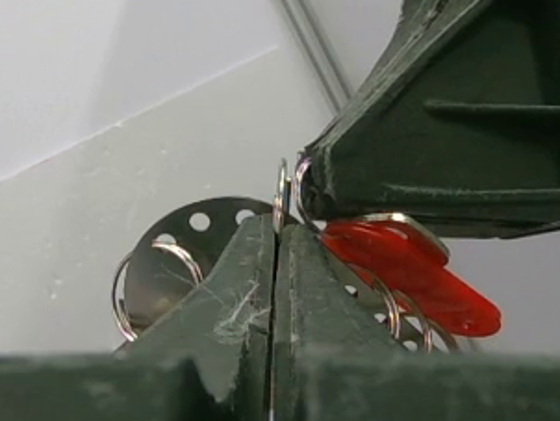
[INFO] front-most of the surface at 73,162, the surface at 241,108: The surface at 73,162
[INFO] the surface at 371,60 depth estimate: 36 inches
[INFO] the surface at 394,54 depth from viewpoint: 7 inches
[INFO] depth of the surface at 203,292: 4 inches
[INFO] the surface at 82,88 vs the surface at 414,399 nearer: The surface at 414,399
